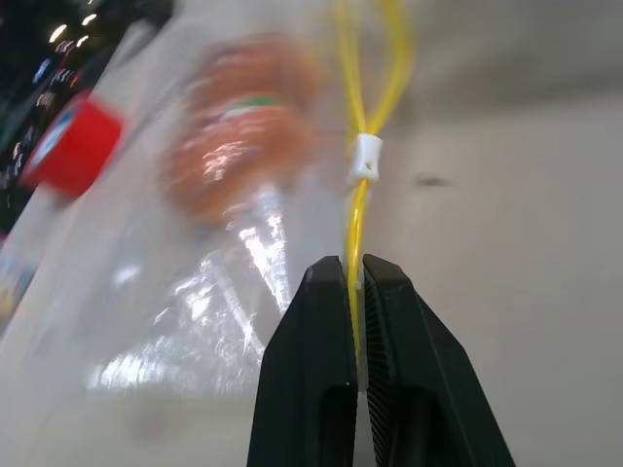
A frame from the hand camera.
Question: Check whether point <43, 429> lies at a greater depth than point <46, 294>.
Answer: no

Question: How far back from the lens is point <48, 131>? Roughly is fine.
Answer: 0.43 m

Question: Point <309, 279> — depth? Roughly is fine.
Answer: 0.08 m

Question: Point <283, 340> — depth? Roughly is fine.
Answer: 0.07 m

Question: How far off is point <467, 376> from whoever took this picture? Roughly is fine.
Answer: 0.06 m

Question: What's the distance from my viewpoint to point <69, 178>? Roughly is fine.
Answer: 0.38 m

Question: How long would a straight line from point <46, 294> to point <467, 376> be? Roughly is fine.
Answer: 0.36 m

